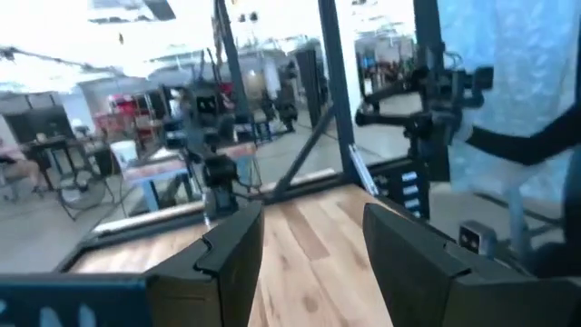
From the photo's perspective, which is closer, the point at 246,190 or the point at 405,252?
the point at 405,252

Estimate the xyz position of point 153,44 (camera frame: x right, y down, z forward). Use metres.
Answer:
(-1.780, -1.550, 3.744)

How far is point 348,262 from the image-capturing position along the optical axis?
50.0cm

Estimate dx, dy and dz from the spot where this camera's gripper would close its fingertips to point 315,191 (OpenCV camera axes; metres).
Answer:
(0.055, 0.053, 0.731)

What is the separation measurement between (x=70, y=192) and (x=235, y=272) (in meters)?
4.703

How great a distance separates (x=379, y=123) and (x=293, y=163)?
39.1cm

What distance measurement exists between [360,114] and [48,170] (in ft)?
14.218

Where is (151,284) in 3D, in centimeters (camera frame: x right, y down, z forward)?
(-1.6, 1.4, 3.4)

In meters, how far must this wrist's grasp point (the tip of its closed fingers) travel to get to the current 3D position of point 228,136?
0.527

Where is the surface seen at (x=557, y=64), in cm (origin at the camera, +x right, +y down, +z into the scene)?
(118.5, -45.1, 130.1)

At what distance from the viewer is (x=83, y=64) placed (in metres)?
3.652

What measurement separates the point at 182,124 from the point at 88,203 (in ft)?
12.718

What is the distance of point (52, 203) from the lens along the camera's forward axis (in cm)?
390.0

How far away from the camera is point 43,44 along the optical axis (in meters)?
3.539

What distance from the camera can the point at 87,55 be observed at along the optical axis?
11.958ft

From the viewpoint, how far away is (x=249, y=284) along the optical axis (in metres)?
0.081

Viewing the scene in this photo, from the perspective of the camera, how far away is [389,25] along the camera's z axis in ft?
11.989

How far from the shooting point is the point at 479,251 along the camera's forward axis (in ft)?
1.382

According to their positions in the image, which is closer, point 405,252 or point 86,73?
point 405,252

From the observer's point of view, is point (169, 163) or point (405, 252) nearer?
point (405, 252)

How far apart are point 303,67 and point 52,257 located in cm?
321.8

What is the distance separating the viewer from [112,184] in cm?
385.7

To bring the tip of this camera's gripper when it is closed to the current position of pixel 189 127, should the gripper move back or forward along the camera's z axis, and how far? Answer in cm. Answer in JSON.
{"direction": "forward", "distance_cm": 47.8}

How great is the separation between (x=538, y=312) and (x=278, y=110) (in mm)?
2234

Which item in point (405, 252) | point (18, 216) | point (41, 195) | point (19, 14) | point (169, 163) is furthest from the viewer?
point (41, 195)

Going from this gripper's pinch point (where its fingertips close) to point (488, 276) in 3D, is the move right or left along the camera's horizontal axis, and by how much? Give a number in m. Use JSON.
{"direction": "right", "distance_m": 0.030}

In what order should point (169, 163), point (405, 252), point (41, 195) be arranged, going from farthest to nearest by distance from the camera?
point (41, 195) > point (169, 163) > point (405, 252)
